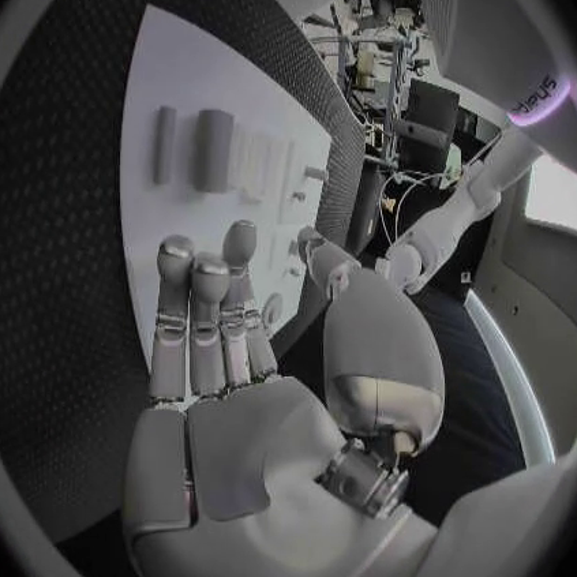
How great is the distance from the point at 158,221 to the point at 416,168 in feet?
4.38

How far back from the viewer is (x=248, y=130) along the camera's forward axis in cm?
17.9

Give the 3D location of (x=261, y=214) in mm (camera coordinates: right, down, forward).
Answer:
(-39, -85, 252)

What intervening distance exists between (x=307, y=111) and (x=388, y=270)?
305mm

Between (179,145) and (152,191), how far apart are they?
41 millimetres

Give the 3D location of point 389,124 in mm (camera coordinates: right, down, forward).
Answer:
(601, -753, 805)

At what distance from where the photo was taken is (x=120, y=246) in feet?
0.37

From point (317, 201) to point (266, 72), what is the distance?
0.25 meters

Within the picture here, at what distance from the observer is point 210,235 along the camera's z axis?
0.19 metres

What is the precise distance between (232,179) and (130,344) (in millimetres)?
187

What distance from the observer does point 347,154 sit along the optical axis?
0.46 meters

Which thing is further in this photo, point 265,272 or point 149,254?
point 265,272

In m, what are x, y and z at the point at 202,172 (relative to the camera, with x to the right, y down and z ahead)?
(-0.085, -0.091, 0.154)

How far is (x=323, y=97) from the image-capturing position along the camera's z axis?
27.6 centimetres

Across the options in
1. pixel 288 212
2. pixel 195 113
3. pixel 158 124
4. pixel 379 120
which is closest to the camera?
pixel 158 124

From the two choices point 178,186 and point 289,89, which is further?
point 289,89

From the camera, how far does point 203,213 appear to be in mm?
175

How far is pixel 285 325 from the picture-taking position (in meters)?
0.49

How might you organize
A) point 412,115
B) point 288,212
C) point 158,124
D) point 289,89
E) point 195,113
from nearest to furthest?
point 158,124
point 195,113
point 289,89
point 288,212
point 412,115

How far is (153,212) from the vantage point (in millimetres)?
129

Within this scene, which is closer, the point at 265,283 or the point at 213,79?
the point at 213,79

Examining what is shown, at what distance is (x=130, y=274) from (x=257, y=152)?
182 mm

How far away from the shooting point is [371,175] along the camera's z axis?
123.6cm
